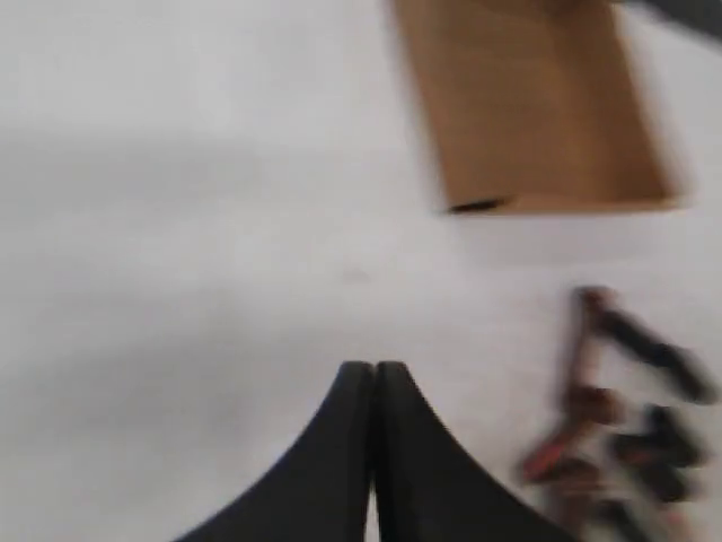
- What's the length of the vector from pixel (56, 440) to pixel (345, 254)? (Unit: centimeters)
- Close to 12.6 centimeters.
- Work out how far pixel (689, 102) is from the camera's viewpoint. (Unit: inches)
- The depth is 19.1 inches.
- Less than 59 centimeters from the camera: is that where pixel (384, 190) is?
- yes
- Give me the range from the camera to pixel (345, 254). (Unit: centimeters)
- It's about 24.5 centimeters away.
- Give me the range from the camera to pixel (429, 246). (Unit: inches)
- Around 10.8 inches.
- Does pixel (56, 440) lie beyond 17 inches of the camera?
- no
